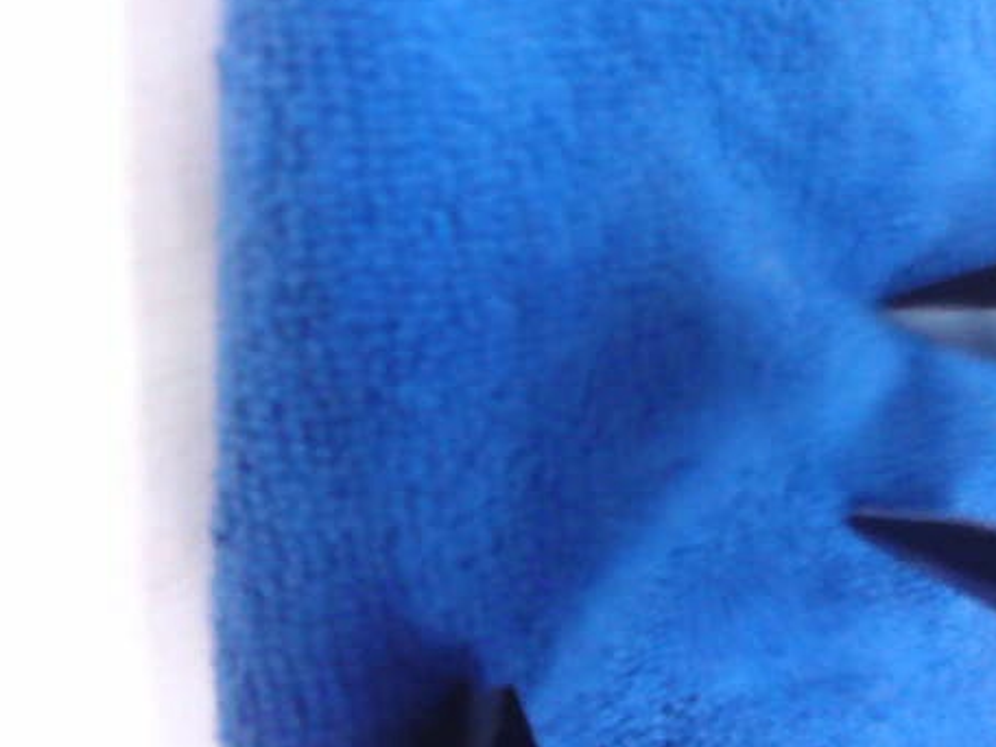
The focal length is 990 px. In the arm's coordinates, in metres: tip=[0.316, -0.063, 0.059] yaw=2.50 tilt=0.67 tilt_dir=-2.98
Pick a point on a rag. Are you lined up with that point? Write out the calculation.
Rag: at (584, 215)
Where the gripper would land if lowered straight down: (456, 671)
Gap right in the image: about 0.014 m
Gap up in the image: about 0.047 m
Image right, in the arm's axes = (cos(yaw), sin(yaw)) = (cos(2.50), sin(2.50)) = (-0.801, 0.598)
Image up, in the arm's axes = (-sin(yaw), cos(yaw)) = (-0.598, -0.801)
Move = gap right * image right + gap up * image up = 0.014 * (-0.801, 0.598) + 0.047 * (-0.598, -0.801) = (-0.039, -0.029) m
New position = tip + move = (0.316, -0.063) + (-0.039, -0.029) = (0.277, -0.092) m
Length of the move = sqrt((-0.039)^2 + (-0.029)^2) = 0.049 m
Lined up (within 0.02 m)? 0.049 >= 0.02, so no
